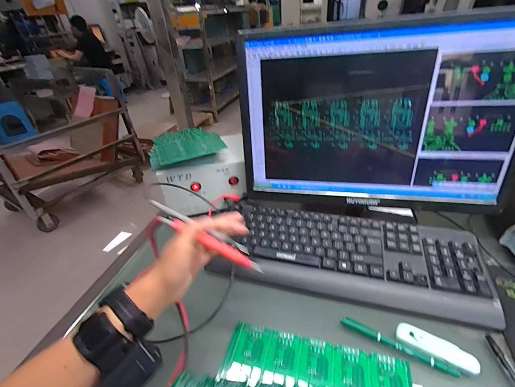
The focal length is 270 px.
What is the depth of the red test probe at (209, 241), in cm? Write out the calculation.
Edges: (159, 216), (261, 272)
Real span across the line of sight: about 14.8 cm
Apparent span = sqrt((261 - 159)^2 + (272 - 216)^2) = 116 px
Distance = focal length * real span / apparent span = 270 * 14.8 / 116 = 34.4 cm
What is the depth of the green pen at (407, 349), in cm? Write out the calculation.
Edges: (341, 319), (460, 375)
Real span across the line of sight: about 17.0 cm
Apparent span = sqrt((460 - 341)^2 + (375 - 319)^2) = 132 px
Distance = focal length * real span / apparent span = 270 * 17.0 / 132 = 34.8 cm
